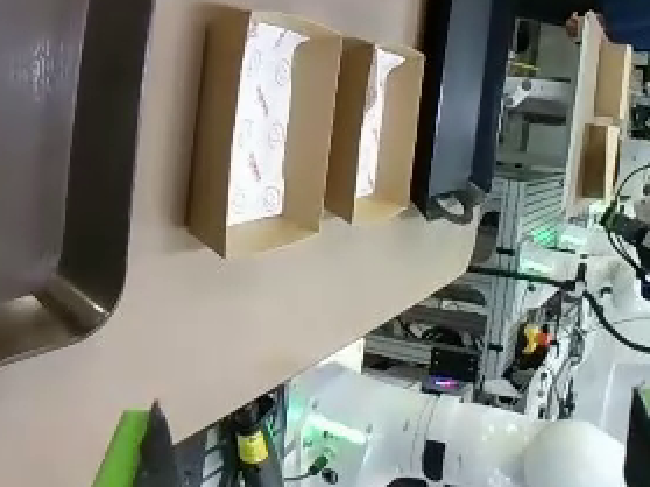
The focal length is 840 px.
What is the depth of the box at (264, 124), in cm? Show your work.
True size ≈ 15.5 cm
Edge pixels: (251, 252), (276, 14)
Apparent size = sqrt((276 - 251)^2 + (252 - 14)^2) = 239 px
Distance = focal length * true size / apparent size = 840 * 15.5 / 239 = 54.5 cm
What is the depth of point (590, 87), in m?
2.705
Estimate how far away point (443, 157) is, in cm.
96.1
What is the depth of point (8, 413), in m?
0.346
